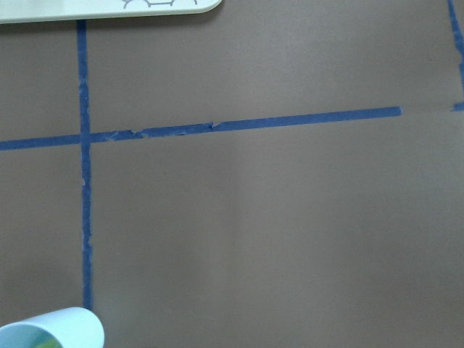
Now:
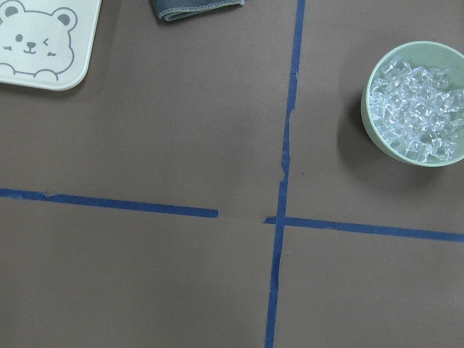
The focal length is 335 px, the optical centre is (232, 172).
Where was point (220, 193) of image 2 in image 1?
[397, 88]
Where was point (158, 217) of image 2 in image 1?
[337, 126]
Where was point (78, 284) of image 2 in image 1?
[269, 213]
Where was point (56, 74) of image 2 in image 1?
out of view
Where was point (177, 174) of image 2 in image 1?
[346, 77]
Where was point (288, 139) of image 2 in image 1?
[454, 19]
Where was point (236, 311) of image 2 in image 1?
[449, 211]
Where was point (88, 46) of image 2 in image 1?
out of view
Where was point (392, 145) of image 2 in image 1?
out of view
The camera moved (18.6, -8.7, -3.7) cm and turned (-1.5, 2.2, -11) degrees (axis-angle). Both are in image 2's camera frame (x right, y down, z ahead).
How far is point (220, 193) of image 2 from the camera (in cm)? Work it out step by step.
Match in image 1: (397, 88)
Lens distortion: small
Without the rotation = (397, 88) rotated by (1.5, -2.2, 11) degrees = (396, 112)
Shift in x = 396 - 220 = 176 px
Pixels from centre = 396 - 232 = 164 px
Depth = (focal length * move right - pixels from centre * move ahead) / shift = (335 * 18.6 - 164 * (-3.7)) / 176 = (6231 - (-606.8)) / 176 = 6837.8 / 176 = 38.9 cm
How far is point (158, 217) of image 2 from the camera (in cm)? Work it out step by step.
Match in image 1: (337, 126)
Lens distortion: small
Without the rotation = (337, 126) rotated by (1.5, -2.2, 11) degrees = (331, 137)
Shift in x = 331 - 158 = 173 px
Pixels from centre = 331 - 232 = 99 px
Depth = (focal length * move right - pixels from centre * move ahead) / shift = (335 * 18.6 - 99 * (-3.7)) / 173 = (6231 - (-366.3)) / 173 = 6597.3 / 173 = 38.1 cm
